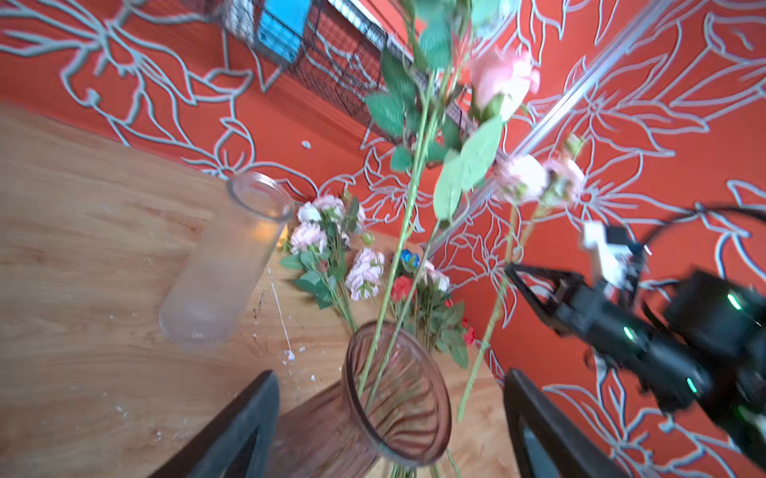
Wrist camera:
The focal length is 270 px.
| camera-to-pale pink sheaf seen at (307, 236) distance | 500 mm |
| alignment offset from the gripper's centerline to the vase seen at (333, 440) | 40 mm to the left and 131 mm down |
| sideways alignment to the broad serrated leaf seen at (384, 105) | 1 mm to the left |
| the pale pink sheaf seen at (307, 236) lateral position vs fingertips | 147 mm to the left |
